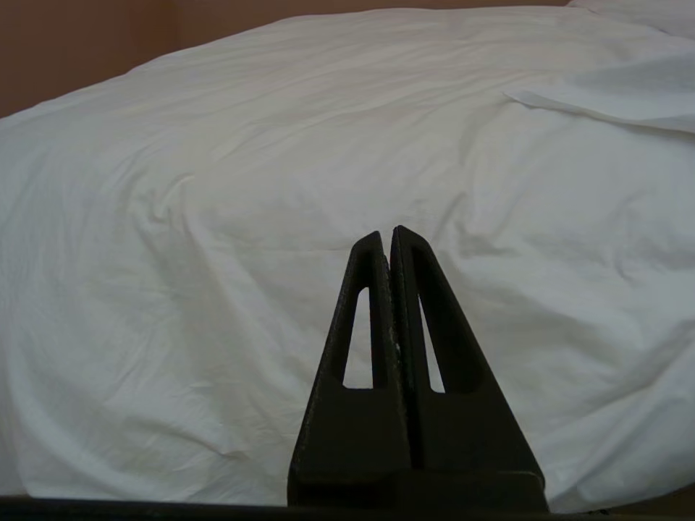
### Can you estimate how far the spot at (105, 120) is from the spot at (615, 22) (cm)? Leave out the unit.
142.4

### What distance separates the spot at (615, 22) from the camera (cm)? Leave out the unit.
135.6

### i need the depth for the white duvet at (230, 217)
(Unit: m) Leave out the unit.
0.479

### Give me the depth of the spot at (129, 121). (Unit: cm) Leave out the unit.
61.0

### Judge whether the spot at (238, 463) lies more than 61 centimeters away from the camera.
no

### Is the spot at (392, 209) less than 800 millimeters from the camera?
yes

